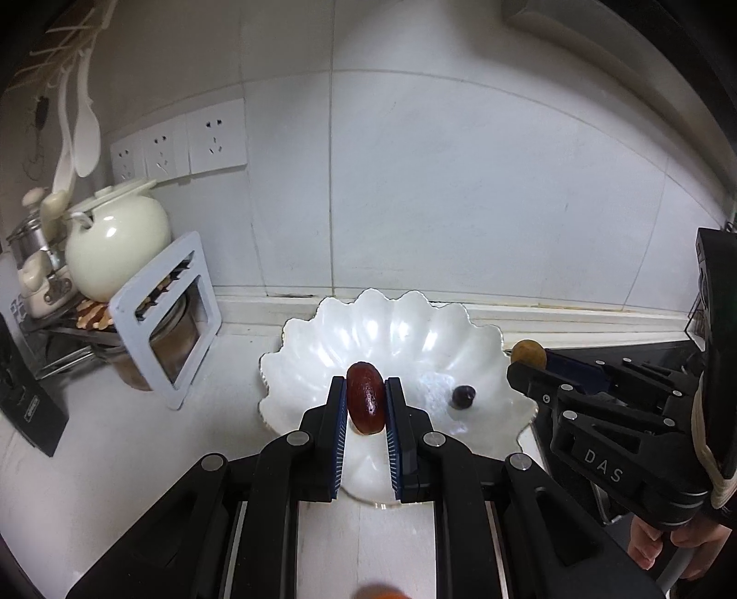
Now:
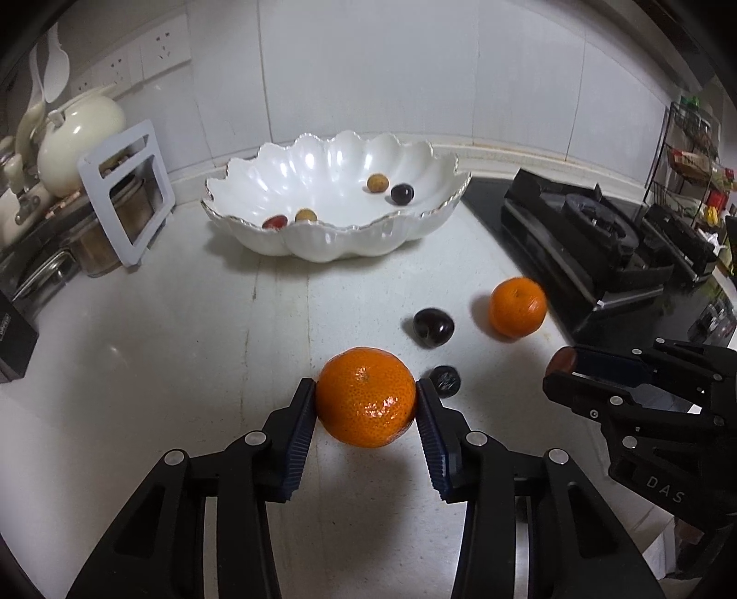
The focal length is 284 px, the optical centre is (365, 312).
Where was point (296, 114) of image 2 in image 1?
[363, 260]
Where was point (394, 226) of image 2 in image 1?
hidden
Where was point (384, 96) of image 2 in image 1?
[461, 253]
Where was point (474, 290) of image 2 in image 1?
hidden
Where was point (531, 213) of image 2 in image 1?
hidden
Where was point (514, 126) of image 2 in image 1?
[581, 284]
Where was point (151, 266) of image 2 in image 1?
[195, 412]
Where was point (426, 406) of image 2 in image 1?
on the gripper
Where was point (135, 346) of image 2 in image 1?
hidden
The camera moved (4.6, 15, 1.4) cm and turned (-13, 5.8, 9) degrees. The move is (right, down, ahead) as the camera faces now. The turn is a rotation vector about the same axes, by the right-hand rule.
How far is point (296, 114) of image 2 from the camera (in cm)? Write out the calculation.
In image 1: (363, 260)
Lens distortion: too large to triangulate
Estimated depth ≈ 34.4 cm
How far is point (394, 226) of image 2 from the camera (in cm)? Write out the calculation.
In image 1: hidden, so can't triangulate
Estimated depth ≈ 19.7 cm
